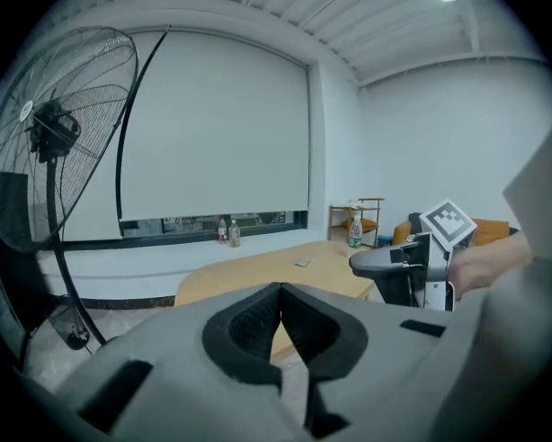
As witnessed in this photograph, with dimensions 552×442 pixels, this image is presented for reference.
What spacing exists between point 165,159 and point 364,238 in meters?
2.509

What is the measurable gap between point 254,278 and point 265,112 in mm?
1406

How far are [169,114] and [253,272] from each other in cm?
126.5

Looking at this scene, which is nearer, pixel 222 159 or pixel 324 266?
pixel 324 266

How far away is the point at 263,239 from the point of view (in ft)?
4.126

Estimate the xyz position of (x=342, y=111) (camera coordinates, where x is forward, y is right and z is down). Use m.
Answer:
(1.352, 0.862, -1.428)

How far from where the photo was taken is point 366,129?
166.8 cm

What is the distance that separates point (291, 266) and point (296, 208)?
926mm

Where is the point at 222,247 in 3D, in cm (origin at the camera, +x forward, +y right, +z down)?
(104.1, -42.8, 21.0)

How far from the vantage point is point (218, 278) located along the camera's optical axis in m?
0.512

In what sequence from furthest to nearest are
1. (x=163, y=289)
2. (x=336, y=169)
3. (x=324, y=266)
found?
(x=336, y=169) > (x=163, y=289) > (x=324, y=266)

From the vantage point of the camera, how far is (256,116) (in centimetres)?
106.4

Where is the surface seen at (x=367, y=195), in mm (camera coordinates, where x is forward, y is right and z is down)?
(1862, 1430, -392)

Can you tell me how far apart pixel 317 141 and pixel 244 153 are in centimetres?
84.1

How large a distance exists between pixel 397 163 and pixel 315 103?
1389 millimetres

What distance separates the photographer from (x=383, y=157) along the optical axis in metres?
1.568

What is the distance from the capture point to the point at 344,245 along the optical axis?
88.8 cm

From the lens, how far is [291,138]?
1.289 meters

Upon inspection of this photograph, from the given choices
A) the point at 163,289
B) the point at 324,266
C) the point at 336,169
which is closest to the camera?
the point at 324,266

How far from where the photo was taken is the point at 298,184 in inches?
56.09

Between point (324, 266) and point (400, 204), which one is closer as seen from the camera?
point (324, 266)

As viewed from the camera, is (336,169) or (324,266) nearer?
(324,266)

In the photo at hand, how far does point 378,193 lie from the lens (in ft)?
5.637
